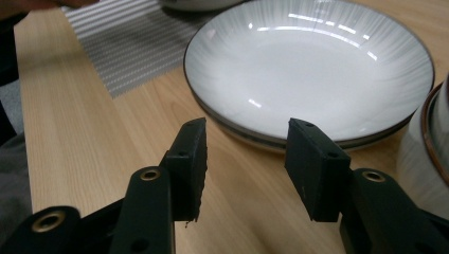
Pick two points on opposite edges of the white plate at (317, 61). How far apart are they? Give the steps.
Real size ~ 16.7 cm
Edges: (185, 71), (433, 75)
Apparent size = sqrt((433 - 185)**2 + (75 - 71)**2) = 248 px
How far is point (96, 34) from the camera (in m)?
0.314
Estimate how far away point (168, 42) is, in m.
0.280
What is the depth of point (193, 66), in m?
0.186
